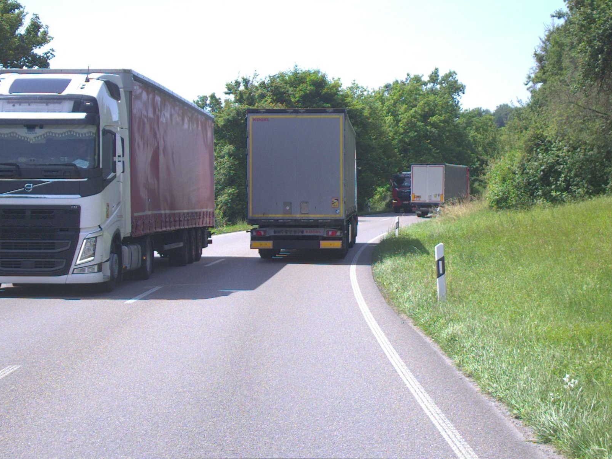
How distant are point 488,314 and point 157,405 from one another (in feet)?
23.3

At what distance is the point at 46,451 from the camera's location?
27.0ft

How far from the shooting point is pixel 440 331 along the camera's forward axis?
15482 millimetres

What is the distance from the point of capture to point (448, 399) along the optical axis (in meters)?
10.6

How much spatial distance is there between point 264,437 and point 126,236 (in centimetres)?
1442

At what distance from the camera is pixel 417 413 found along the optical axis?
9825mm

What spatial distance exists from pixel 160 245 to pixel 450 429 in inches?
718

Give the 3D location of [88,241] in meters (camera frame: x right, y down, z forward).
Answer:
(-3.77, 0.20, 22.63)

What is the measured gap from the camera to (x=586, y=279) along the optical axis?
21.2m

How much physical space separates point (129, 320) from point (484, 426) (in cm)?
887

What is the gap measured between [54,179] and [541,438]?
597 inches

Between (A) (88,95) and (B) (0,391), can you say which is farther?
(A) (88,95)

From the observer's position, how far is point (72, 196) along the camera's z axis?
74.0 ft

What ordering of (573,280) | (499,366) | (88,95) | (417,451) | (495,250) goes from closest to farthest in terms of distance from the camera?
(417,451), (499,366), (573,280), (88,95), (495,250)

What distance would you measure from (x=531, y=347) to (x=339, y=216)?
66.1 ft

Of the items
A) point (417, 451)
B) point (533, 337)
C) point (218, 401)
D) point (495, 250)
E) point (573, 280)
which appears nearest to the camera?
point (417, 451)

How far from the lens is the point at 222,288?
24.0 meters

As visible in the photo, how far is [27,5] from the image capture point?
34.1m

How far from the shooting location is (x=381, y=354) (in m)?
13.8

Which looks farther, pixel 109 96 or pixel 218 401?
pixel 109 96

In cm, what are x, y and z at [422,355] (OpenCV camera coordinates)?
(121, 129, 1362)

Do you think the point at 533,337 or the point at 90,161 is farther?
the point at 90,161

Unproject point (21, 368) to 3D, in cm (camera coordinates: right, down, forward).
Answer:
(-267, 130, 1225)
